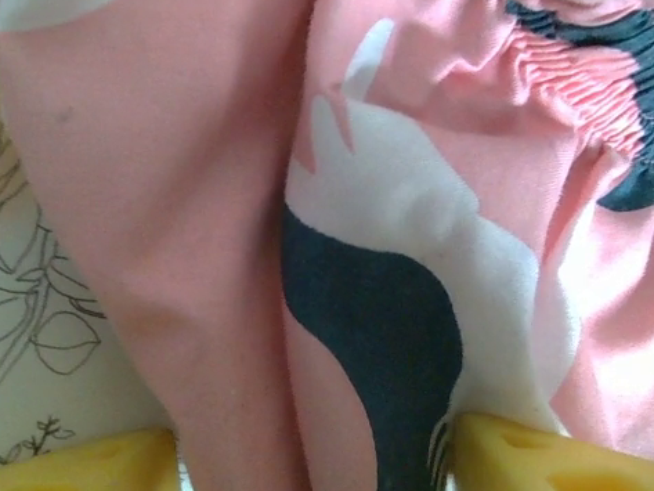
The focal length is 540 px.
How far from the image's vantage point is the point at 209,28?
6.8cm

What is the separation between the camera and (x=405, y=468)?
8.3 cm

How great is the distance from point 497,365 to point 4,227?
0.07 metres

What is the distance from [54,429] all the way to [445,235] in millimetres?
66

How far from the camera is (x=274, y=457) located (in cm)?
8.4

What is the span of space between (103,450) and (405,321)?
4.8 centimetres

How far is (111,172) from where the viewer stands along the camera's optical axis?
0.07 metres

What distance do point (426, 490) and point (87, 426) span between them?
0.179 ft

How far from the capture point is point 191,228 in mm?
73

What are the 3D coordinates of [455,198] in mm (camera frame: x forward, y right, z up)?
(75, 18, 6)

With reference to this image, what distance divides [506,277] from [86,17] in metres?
0.06

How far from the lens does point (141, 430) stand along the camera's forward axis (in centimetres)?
8.4

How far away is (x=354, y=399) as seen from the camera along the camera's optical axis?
7.8cm

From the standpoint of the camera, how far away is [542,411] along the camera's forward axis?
0.09 m

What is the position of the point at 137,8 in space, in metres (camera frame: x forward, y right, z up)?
(0.064, -0.023, 0.029)

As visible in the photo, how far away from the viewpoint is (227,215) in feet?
0.25

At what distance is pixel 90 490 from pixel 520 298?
0.06 metres

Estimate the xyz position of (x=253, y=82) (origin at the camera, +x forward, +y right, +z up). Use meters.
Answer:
(0.074, -0.010, 0.023)
